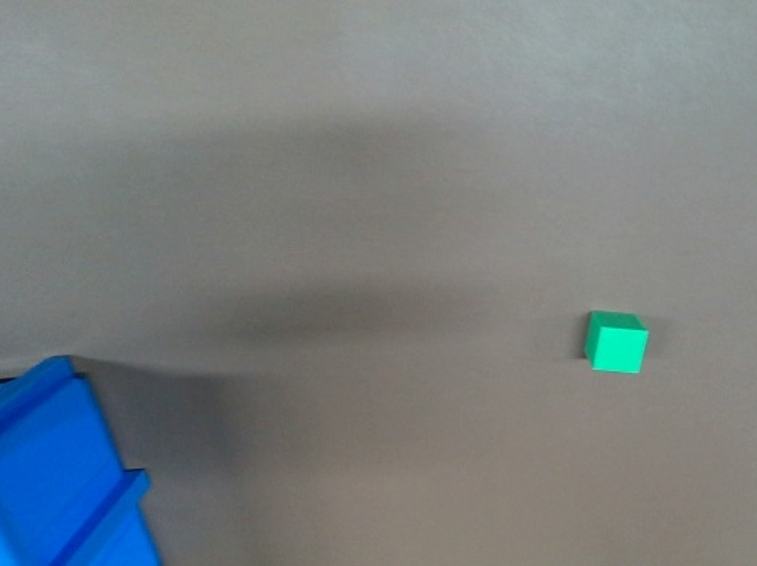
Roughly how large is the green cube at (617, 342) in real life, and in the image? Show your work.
Actual span: about 4.3 cm
Endpoints: (587, 339), (646, 345)
Apparent span = sqrt((646 - 587)^2 + (345 - 339)^2) = 59 px
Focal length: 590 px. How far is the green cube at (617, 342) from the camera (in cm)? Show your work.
Distance from the camera = focal length * actual span / apparent span = 590 * 4.3 / 59 = 43.0 cm
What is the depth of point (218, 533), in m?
0.556
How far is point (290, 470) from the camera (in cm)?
52.3
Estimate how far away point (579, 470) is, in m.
0.519
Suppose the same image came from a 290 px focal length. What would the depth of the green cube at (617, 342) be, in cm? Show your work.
Distance from the camera = focal length * actual span / apparent span = 290 * 4.3 / 59 = 21.1 cm
